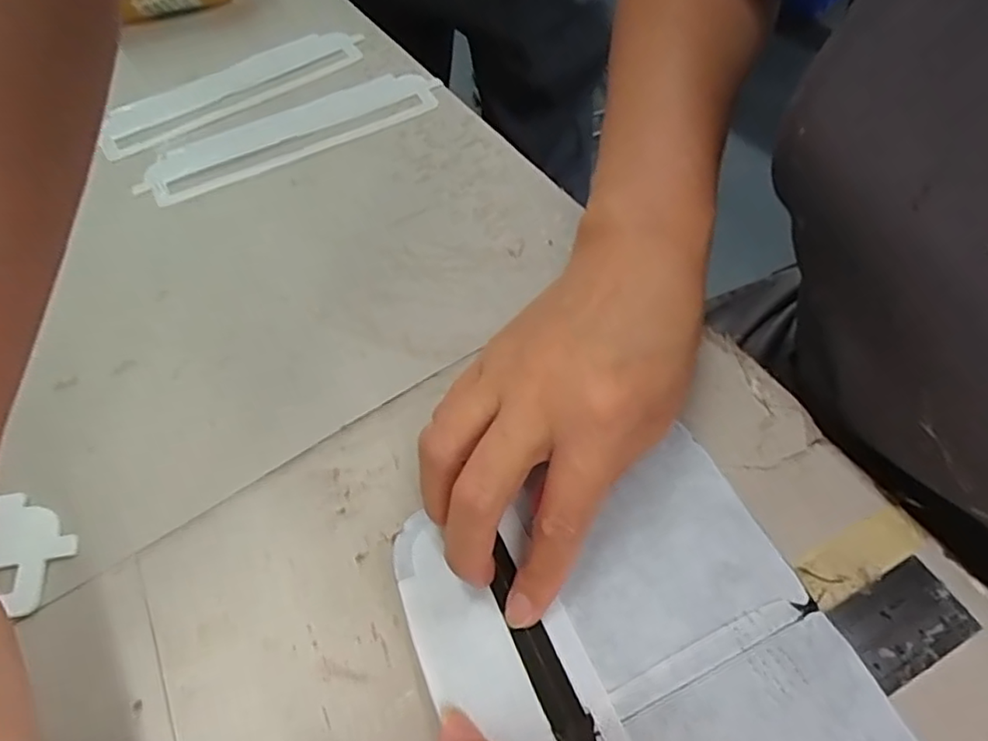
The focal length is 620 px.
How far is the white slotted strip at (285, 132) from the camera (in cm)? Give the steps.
Endpoints: (133, 191), (440, 82)
Physical size ≈ 20.5 cm
Apparent size = √((440 - 133)² + (191 - 82)²) = 326 px
Depth = focal length × physical size / apparent size = 620 × 20.5 / 326 = 39.0 cm
